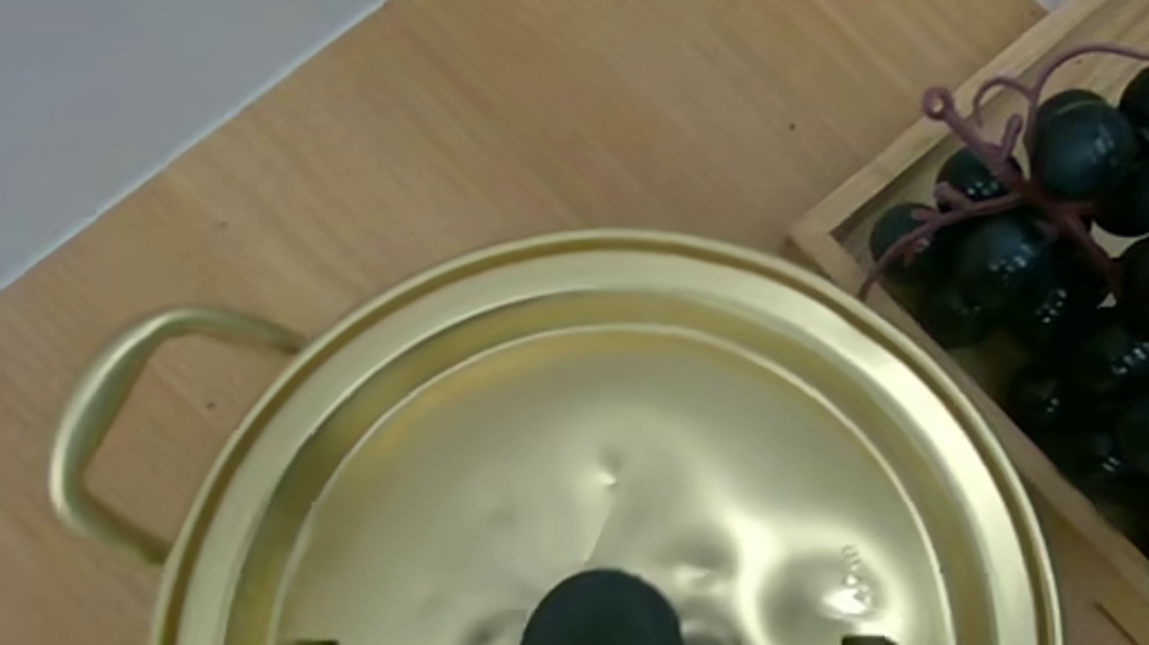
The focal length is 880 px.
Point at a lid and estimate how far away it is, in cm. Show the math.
Location: (693, 455)
Edge pixels: (155, 617), (1058, 617)
Size in the image = 1058 - 155 = 903 px
Actual size ~ 16.9 cm
Distance from the camera = focal length * actual size / size in the image = 880 * 16.9 / 903 = 16.5 cm
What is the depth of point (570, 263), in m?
0.18
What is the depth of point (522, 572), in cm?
16.5
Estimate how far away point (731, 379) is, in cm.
17.8
